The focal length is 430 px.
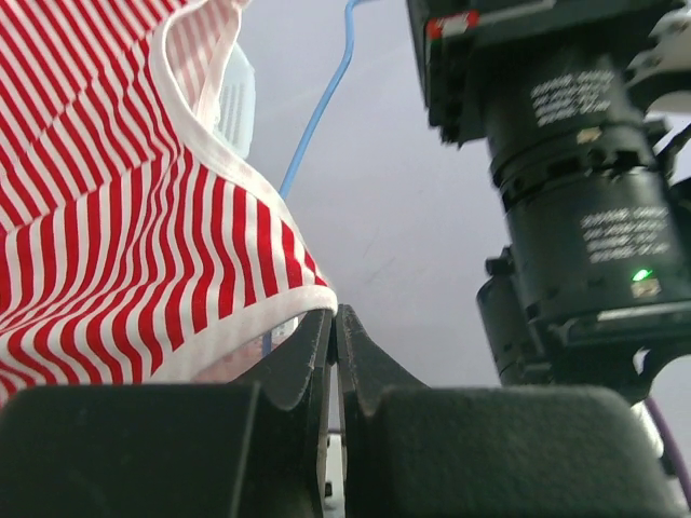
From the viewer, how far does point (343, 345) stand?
4.07 inches

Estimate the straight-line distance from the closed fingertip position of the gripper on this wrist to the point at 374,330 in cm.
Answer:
59.4

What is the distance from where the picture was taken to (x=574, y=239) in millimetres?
150

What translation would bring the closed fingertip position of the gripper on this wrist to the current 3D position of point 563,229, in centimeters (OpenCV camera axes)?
(8.4, -3.0, 0.4)

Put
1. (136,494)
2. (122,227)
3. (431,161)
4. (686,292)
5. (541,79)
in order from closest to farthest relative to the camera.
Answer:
(136,494)
(686,292)
(541,79)
(122,227)
(431,161)

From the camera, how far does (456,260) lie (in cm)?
68.8

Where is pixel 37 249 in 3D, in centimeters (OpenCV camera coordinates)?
(-15.4, -0.7, 21.5)

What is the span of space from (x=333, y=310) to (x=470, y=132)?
0.134 m

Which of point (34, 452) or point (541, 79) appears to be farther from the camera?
point (541, 79)

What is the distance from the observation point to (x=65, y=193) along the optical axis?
22.5 centimetres

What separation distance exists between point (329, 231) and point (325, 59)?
30.7cm

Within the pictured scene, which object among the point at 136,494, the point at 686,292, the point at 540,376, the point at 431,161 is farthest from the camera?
the point at 431,161

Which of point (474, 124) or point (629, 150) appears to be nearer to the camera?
point (629, 150)

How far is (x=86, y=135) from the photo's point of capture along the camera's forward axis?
0.235 meters

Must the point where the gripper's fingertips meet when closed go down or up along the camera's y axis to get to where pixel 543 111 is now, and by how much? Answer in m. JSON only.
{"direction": "up", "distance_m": 0.076}

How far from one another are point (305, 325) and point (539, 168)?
0.358ft

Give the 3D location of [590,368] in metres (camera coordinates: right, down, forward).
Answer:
(0.106, 0.045, 0.176)

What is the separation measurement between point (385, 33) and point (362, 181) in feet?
0.838

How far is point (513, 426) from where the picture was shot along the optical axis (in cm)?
3.2

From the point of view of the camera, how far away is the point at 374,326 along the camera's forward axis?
2.398 ft

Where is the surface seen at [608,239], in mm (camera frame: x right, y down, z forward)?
(94, -8, 145)

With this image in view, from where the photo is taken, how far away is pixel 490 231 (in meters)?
0.672

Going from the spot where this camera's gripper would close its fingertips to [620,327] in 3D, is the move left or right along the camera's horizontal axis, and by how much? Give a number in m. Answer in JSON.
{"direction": "right", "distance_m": 0.098}

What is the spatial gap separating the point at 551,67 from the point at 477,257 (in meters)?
0.538

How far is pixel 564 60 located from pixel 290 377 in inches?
6.34

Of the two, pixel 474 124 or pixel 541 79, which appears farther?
pixel 474 124

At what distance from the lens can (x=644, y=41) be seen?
167 millimetres
